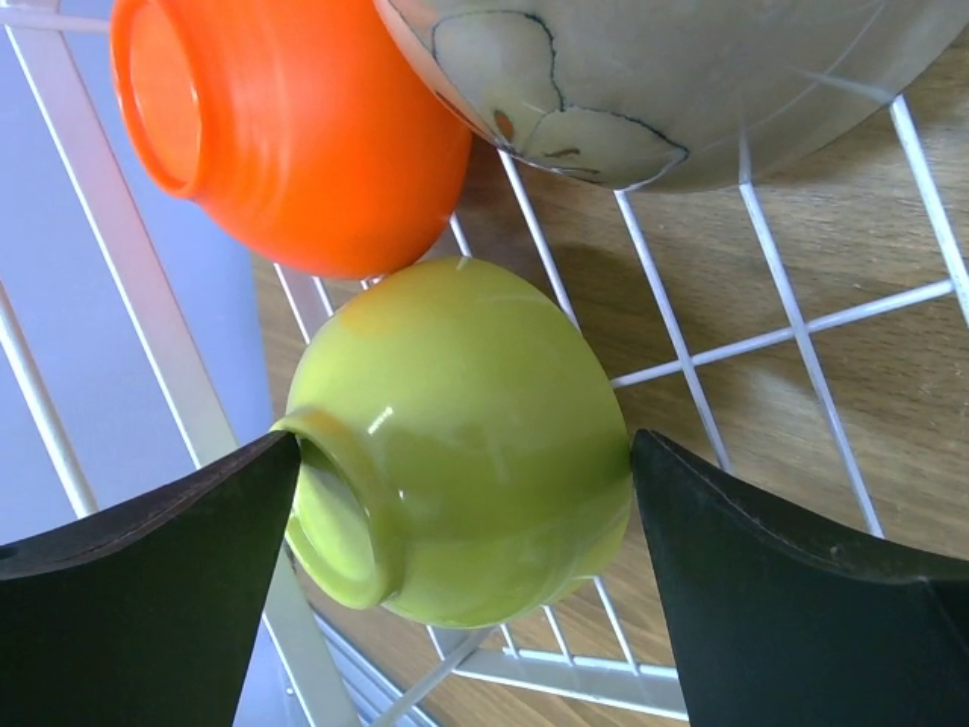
- The lime-green bowl at (485, 379) sideways from the fingers: how far, in centimeters? Positive means right.
= 0.6
- Is my end effector aligned on the orange bowl at (288, 129) inside 4 centimetres? Reply YES or NO.
= NO.
- Estimate how much forward motion is left before the fingertips come level with the orange bowl at (288, 129). [centimeters]
= 4.8
- Robot, how far are your fingertips from the tan bowl at (666, 78), in centimeters?
= 9.7
